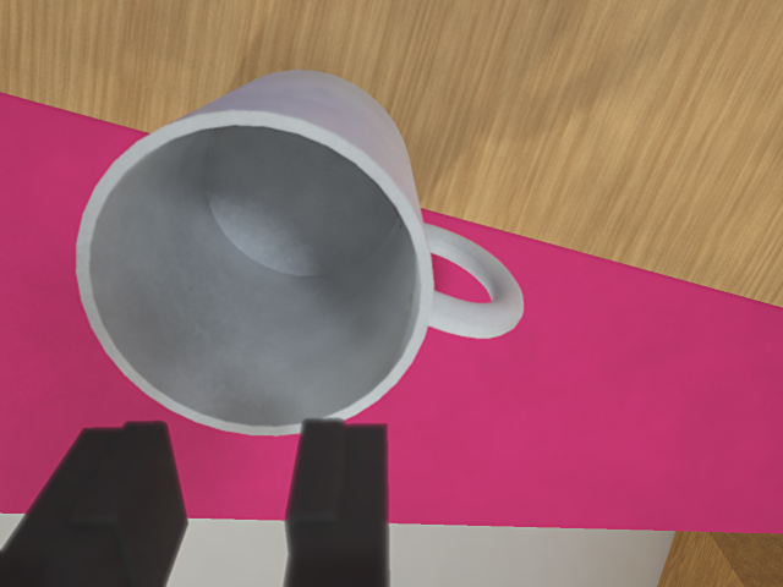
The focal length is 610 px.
In this camera frame, the fingers aim at point (223, 506) once they move down.
The straight-line distance between the gripper tips and the mug is 16.0 cm.
Pointing the fingers straight at point (137, 261) calls for a shift of 4.6 cm left and 0.3 cm up.
The along-axis distance from the fingertips to point (51, 171) works out to 16.3 cm.
